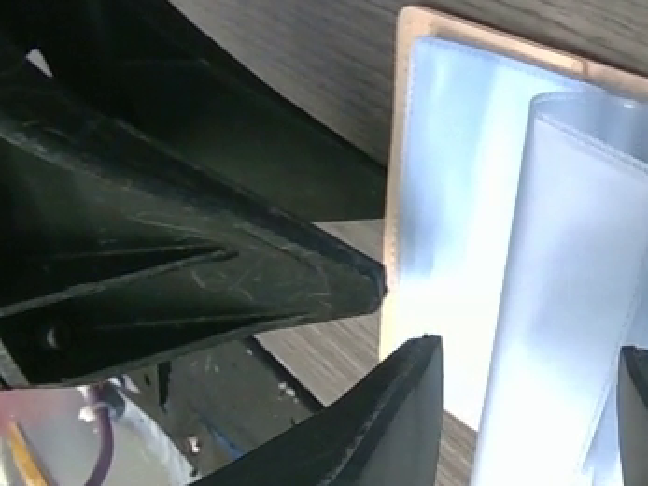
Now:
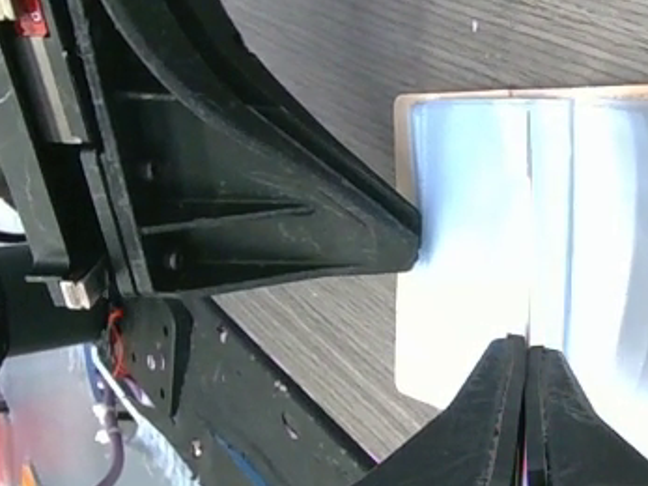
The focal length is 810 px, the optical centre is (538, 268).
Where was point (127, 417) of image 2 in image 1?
[114, 394]
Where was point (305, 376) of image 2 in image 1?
[317, 383]
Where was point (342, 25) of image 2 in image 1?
out of view
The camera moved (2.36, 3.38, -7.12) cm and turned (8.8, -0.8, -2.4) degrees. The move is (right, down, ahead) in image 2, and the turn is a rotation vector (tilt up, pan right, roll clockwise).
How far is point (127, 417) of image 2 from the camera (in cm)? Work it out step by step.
Match in image 1: (114, 394)
Lens distortion: small
Corrected for the turn = (114, 394) rotated by (-8.8, 0.8, 2.4) degrees = (106, 506)
Disparity in y = 506 − 417 = 89 px
Pixels from centre = 506 − 268 = 238 px
Depth = (focal length × move down − pixels from centre × move ahead) / disparity = (810 × 3.38 − 238 × (-7.12)) / 89 = (2737.8 − (-1694.56)) / 89 = 4432.36 / 89 = 49.8 cm
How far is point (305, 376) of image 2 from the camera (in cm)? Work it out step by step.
Match in image 1: (317, 383)
Lens distortion: small
Corrected for the turn = (317, 383) rotated by (-8.8, 0.8, 2.4) degrees = (315, 503)
Disparity in y = 503 − 376 = 127 px
Pixels from centre = 503 − 268 = 235 px
Depth = (focal length × move down − pixels from centre × move ahead) / disparity = (810 × 3.38 − 235 × (-7.12)) / 127 = (2737.8 − (-1673.2)) / 127 = 4411 / 127 = 34.7 cm
